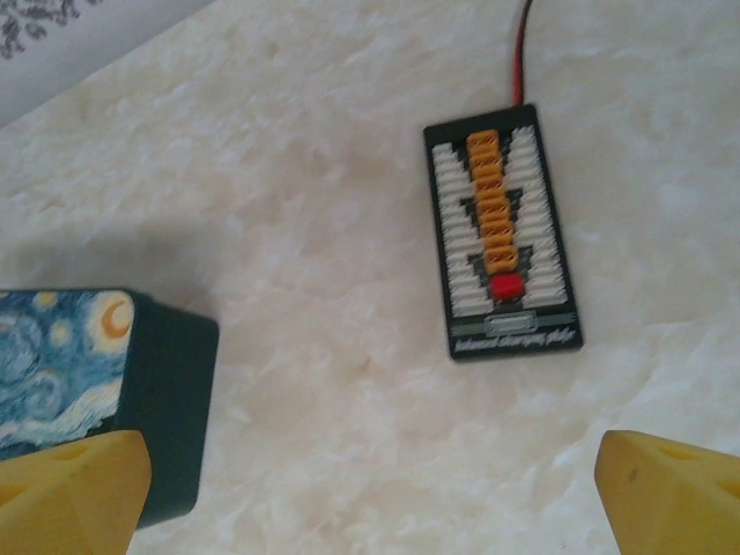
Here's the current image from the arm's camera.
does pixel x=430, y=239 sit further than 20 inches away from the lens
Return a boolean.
false
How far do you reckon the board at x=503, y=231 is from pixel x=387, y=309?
about 3.2 inches
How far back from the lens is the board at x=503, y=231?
about 9.6 inches
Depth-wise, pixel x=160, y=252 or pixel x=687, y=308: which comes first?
pixel x=687, y=308
